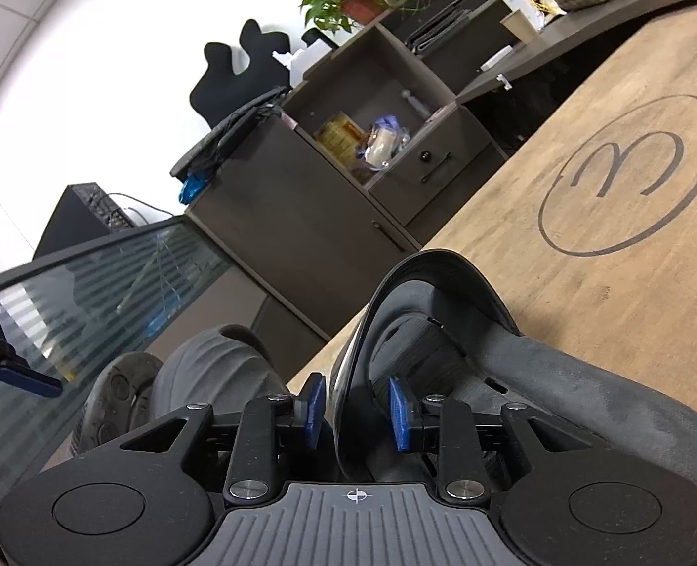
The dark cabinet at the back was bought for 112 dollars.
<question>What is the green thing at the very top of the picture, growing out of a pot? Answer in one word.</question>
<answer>Plant</answer>
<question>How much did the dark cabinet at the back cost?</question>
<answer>The dark cabinet cost 112 dollars.</answer>
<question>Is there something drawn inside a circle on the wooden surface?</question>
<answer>Yes, a curved black mark.</answer>
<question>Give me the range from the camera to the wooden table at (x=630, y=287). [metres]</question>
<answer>0.128 m</answer>
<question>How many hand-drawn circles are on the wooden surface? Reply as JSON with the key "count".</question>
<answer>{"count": 1}</answer>
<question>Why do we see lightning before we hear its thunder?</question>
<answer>Light travels through air much faster than sound does.</answer>
